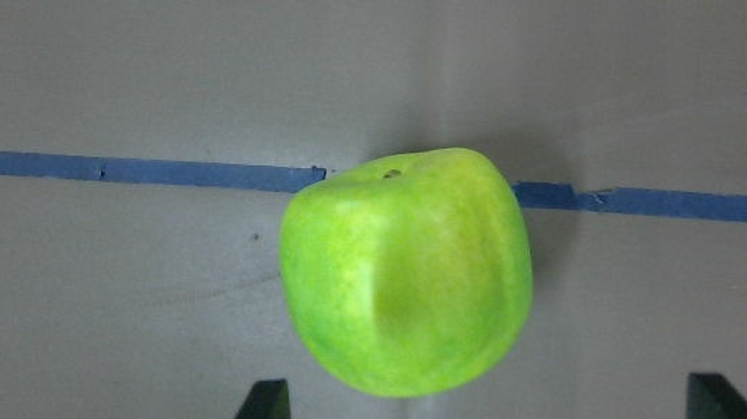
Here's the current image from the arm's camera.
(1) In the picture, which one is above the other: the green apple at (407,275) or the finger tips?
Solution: the green apple at (407,275)
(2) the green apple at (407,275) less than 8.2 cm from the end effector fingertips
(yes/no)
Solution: yes
